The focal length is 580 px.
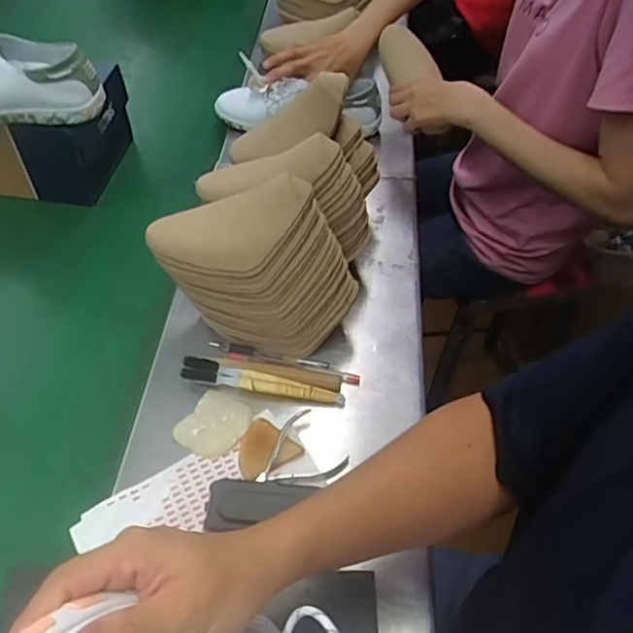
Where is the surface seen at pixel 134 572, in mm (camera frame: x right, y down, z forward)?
(-88, 124, 280)

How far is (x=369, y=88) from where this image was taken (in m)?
0.850

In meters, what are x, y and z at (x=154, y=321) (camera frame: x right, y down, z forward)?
(-0.189, 0.006, 0.675)

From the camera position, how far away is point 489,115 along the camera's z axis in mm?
727

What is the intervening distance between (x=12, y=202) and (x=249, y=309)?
1.470ft

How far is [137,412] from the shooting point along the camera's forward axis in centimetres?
60.1

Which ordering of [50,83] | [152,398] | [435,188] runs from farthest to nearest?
[435,188]
[50,83]
[152,398]

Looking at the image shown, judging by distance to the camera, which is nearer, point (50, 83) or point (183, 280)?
point (183, 280)

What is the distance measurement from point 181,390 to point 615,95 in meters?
0.545

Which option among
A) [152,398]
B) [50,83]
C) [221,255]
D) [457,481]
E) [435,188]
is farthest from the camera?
[435,188]

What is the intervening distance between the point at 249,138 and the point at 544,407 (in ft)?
1.578

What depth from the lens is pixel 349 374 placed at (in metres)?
0.616

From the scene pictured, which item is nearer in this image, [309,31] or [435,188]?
[309,31]

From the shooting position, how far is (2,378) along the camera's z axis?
0.622 metres

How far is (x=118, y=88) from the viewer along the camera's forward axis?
83.5 centimetres

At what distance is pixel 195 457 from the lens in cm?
55.5

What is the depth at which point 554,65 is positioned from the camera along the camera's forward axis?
67.7 cm

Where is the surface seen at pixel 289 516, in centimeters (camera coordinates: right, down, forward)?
(-1.6, 11.9, 34.2)

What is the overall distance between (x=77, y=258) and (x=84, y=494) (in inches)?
12.95

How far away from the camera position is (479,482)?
1.285 ft

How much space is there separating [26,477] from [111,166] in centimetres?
44.3

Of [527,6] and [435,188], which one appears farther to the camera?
[435,188]

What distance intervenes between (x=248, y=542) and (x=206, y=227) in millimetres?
316
